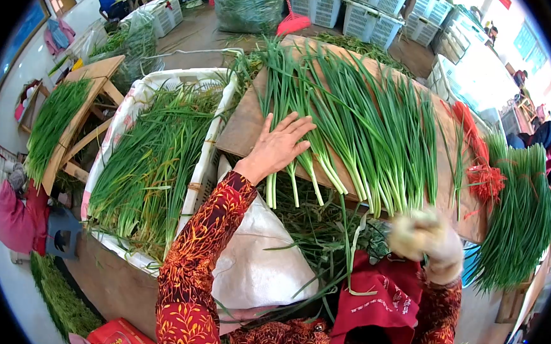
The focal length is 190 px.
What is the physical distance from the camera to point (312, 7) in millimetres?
1161

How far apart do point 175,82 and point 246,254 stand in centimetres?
71.6

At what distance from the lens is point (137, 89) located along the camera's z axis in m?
0.594

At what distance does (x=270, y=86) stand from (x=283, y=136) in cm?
15.7

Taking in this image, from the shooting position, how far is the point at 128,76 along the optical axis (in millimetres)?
890

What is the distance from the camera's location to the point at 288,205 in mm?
560

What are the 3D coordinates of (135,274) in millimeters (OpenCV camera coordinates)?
(-712, 517, 689)

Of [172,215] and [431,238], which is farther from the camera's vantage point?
[172,215]

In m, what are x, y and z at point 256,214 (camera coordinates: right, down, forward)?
(-0.037, 0.080, 0.363)

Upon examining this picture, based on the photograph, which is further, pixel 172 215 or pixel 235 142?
pixel 172 215

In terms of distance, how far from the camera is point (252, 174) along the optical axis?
0.298 metres

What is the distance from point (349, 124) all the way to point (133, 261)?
637mm

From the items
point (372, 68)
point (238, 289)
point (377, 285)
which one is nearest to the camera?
point (377, 285)

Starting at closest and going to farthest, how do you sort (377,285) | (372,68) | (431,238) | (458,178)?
(431,238)
(377,285)
(458,178)
(372,68)

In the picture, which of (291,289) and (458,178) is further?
(458,178)

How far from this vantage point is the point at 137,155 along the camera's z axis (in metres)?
0.563

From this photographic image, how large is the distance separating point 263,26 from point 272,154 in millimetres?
1335

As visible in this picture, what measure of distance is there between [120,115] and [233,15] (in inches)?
42.93

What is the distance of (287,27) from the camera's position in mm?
1142

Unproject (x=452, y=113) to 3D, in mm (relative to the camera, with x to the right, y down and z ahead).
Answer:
(608, -205, 433)

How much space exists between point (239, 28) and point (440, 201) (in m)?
1.582

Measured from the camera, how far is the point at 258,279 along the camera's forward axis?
30.9 cm

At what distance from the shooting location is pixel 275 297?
0.291 metres
